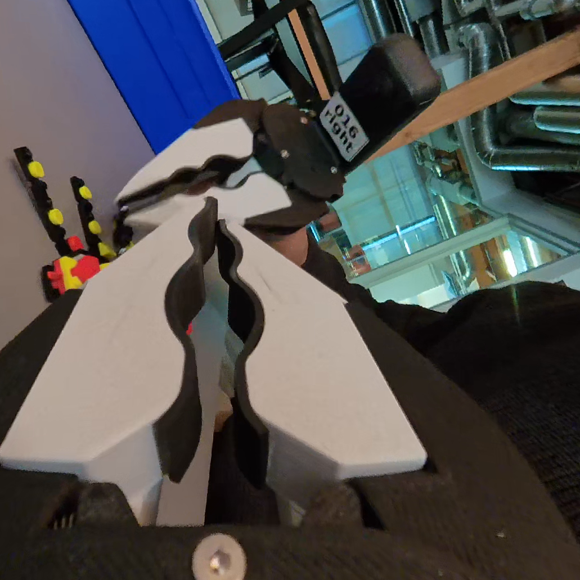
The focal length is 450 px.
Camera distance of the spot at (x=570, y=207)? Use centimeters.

378 cm.

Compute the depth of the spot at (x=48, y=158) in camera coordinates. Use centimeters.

24 cm.

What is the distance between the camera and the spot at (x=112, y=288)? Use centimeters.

9 cm.

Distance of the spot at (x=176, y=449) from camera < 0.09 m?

Yes.

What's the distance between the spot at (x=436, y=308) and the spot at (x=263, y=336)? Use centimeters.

443 cm.

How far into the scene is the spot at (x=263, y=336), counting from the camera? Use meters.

0.09 m.

